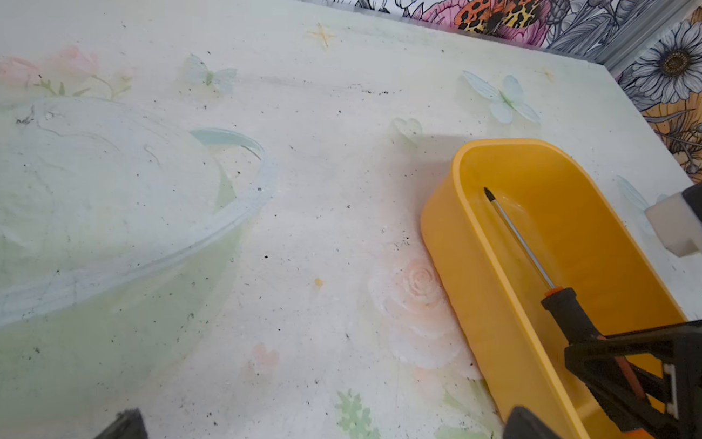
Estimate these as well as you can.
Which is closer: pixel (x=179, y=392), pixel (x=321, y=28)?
pixel (x=179, y=392)
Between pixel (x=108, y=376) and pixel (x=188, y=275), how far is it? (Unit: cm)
6.3 cm
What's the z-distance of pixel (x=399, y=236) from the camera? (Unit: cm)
30.1 cm
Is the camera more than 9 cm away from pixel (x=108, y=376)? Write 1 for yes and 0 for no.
1
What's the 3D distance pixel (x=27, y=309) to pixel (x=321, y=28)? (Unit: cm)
35.1 cm
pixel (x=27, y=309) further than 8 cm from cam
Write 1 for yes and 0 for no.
1
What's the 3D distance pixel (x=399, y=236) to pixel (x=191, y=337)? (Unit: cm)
17.1 cm
